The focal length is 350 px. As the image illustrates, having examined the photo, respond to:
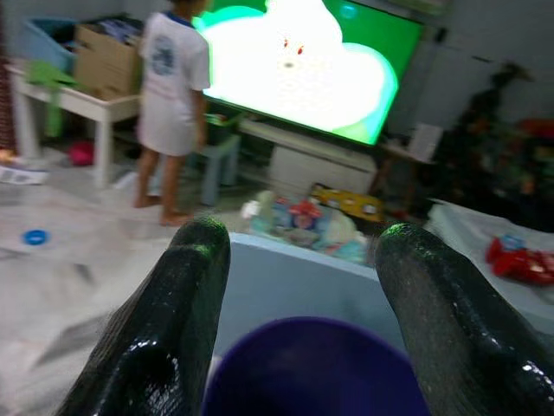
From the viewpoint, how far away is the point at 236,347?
378 millimetres

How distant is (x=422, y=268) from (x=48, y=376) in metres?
1.107

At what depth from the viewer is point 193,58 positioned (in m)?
1.215

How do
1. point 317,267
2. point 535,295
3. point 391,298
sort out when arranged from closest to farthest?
point 391,298, point 317,267, point 535,295

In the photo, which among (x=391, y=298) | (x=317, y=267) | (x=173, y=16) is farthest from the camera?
(x=173, y=16)

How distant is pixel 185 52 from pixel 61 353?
99.1cm

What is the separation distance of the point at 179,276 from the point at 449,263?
0.182ft

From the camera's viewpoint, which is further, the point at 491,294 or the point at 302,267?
the point at 302,267

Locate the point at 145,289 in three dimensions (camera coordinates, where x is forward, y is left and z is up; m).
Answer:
(0.067, 0.025, -0.015)

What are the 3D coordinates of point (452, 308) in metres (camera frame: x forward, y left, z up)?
(0.065, -0.032, -0.019)

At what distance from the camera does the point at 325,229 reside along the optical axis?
1.481 m

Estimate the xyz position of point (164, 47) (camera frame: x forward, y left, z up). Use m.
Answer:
(1.230, 0.399, 0.553)

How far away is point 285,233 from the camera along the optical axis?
1.412m

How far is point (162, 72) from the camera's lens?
126.9cm

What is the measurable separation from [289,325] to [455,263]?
1.226ft

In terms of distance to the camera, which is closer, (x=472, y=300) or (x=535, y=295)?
(x=472, y=300)

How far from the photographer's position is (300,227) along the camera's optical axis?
1491 millimetres

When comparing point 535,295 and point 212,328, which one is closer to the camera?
point 212,328

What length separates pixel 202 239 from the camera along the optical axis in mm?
83

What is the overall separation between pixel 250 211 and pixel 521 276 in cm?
79.0

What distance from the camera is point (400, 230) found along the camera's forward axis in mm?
95

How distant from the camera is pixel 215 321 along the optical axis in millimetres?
77
